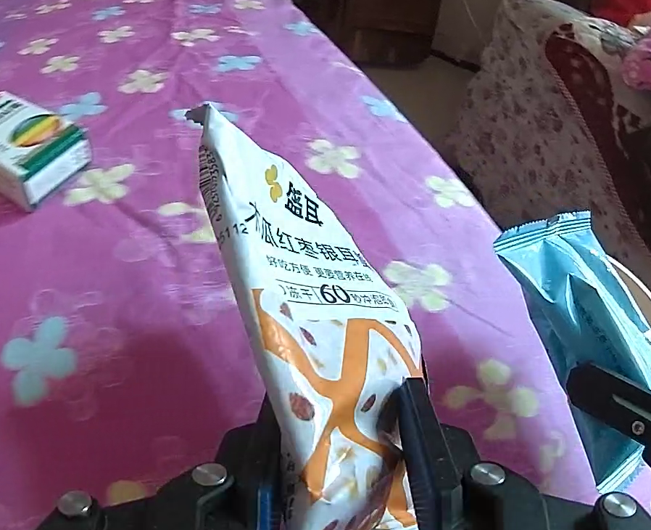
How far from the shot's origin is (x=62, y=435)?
145mm

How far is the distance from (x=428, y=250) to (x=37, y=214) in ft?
0.735

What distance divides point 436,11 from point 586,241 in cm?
144.4

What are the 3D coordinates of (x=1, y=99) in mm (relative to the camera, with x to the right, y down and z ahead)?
(-220, -113, 227)

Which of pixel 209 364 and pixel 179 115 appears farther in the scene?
pixel 179 115

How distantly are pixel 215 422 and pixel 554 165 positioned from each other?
2.619 ft

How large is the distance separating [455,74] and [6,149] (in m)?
1.617

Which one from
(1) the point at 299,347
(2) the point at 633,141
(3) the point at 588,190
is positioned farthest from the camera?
(3) the point at 588,190

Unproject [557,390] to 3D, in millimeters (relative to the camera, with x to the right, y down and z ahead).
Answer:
(123, 66, 206)

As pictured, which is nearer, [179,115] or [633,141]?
[179,115]

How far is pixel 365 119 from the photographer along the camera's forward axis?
12.89 inches

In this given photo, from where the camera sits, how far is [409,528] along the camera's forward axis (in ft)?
0.373

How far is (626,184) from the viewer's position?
1.914ft

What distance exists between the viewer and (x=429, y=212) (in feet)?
0.889

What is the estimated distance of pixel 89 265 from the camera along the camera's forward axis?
198 mm

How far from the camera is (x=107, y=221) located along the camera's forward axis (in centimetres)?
21.7

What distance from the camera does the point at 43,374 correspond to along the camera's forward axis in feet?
0.521

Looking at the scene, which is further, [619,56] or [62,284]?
[619,56]

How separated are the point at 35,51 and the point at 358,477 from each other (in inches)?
17.56

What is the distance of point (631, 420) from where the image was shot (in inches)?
4.60

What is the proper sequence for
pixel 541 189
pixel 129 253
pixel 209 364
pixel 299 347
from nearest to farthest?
pixel 299 347 → pixel 209 364 → pixel 129 253 → pixel 541 189

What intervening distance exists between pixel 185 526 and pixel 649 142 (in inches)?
28.54

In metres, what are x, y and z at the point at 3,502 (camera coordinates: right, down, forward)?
(-0.126, 0.090, 0.120)
